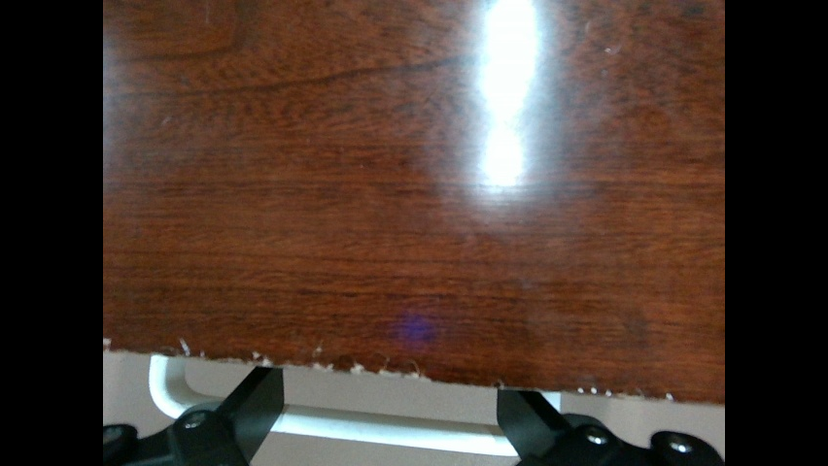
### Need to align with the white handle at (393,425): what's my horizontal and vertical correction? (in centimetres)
0.1 centimeters to the right, 1.1 centimeters down

